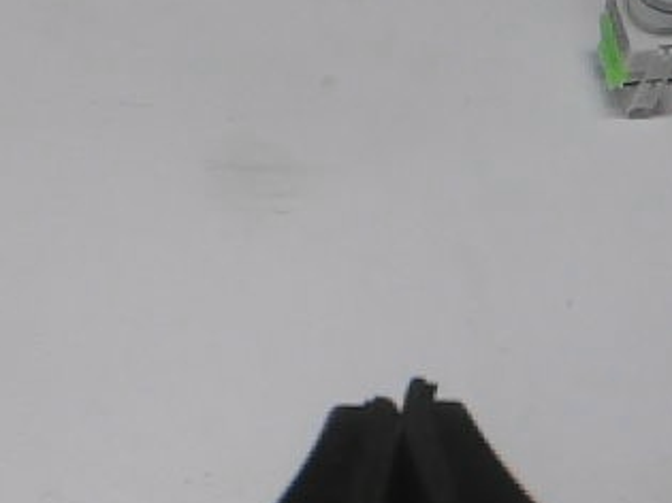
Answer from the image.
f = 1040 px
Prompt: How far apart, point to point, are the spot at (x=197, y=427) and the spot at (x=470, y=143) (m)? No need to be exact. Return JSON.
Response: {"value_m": 0.16}

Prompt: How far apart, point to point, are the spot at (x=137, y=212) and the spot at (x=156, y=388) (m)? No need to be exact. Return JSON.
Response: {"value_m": 0.07}

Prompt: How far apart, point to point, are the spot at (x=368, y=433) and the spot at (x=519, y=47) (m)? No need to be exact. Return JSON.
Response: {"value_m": 0.37}

